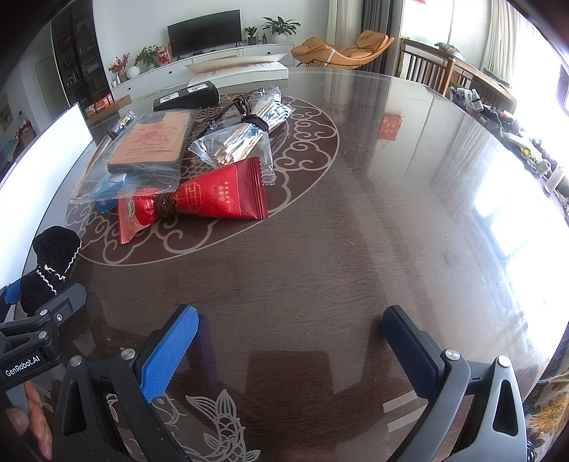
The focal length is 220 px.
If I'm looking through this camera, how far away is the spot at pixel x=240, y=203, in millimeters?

About 146 mm.

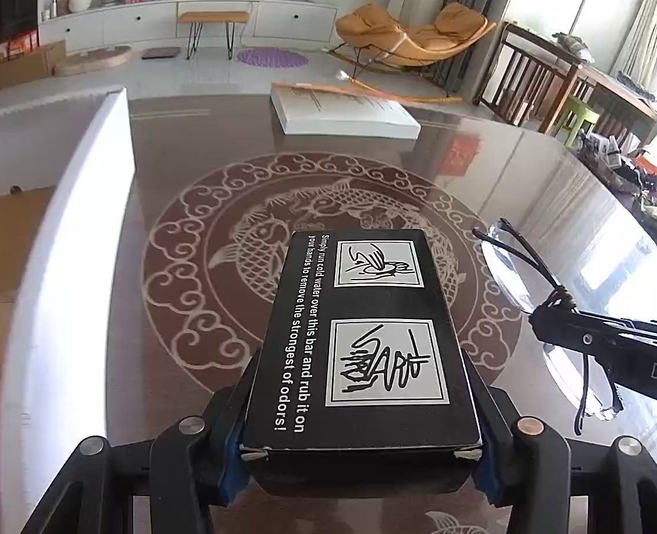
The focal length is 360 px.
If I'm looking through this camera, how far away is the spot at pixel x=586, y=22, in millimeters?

About 1845 mm.

